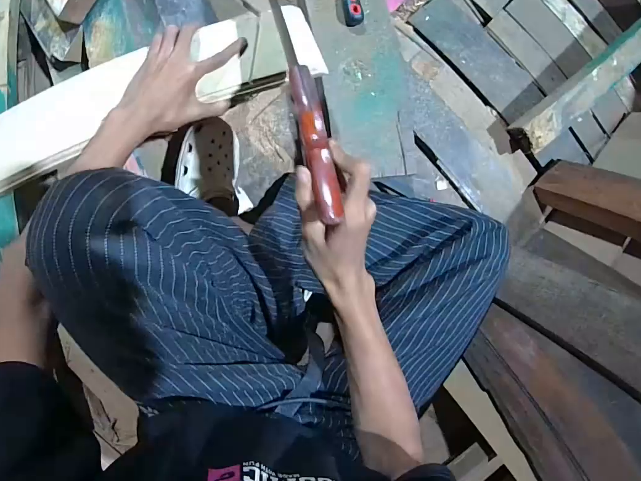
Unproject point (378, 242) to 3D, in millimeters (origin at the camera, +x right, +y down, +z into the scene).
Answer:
(83, 4, 540)

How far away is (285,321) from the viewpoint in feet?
1.730

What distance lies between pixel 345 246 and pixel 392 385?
0.159 m

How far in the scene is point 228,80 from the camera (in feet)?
1.340

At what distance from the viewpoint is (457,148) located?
655 mm

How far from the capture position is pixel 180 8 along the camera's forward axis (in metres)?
0.446

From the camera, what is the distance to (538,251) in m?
0.597

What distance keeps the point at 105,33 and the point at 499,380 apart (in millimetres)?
759

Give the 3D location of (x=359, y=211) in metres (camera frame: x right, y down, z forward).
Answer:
(0.033, -0.024, 0.317)

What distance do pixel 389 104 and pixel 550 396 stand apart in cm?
48.1

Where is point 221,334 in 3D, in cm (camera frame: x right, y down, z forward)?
(-8.8, 8.6, 33.0)

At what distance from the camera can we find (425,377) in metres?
0.493

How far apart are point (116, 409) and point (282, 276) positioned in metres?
0.474

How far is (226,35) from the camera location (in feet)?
1.305

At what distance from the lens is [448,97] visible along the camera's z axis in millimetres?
652

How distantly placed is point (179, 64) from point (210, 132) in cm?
18.2

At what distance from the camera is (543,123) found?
23.07 inches

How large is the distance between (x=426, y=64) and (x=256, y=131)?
0.350m
